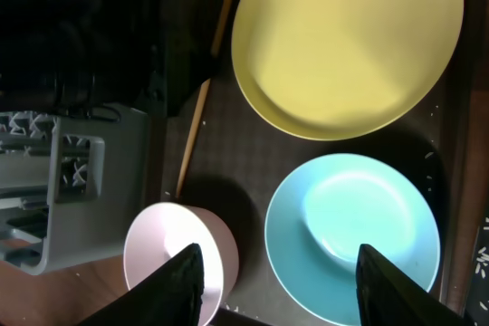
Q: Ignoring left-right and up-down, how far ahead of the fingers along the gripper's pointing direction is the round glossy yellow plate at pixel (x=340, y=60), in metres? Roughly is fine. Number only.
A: 0.19
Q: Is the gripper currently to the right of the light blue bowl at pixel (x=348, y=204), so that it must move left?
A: no
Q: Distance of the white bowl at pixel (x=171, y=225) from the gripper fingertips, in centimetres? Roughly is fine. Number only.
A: 24
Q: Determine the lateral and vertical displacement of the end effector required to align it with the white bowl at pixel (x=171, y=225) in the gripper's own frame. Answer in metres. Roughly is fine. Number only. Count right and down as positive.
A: [-0.11, 0.12]
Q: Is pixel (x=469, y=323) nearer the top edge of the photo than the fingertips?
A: no
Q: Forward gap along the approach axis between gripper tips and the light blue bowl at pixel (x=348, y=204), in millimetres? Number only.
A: 135
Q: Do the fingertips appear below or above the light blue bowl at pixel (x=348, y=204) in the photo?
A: below
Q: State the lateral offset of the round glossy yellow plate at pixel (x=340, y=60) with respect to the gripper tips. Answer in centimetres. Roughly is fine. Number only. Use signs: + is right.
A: 5
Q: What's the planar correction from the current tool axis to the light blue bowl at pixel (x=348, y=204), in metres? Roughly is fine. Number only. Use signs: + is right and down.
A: [0.06, 0.06]
